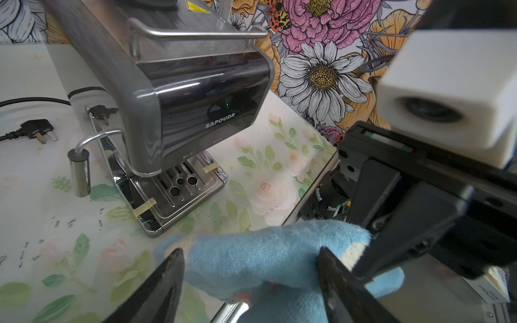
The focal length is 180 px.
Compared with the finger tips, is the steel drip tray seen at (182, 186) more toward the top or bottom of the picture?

The steel drip tray seen at (182, 186) is closer to the top edge than the finger tips.

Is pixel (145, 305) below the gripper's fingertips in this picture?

Yes.

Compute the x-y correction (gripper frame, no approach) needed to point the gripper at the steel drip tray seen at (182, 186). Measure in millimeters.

Move the gripper 131 millimeters to the left and 110 millimeters down.

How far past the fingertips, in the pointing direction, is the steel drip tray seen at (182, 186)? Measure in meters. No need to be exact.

Estimated 0.21 meters.

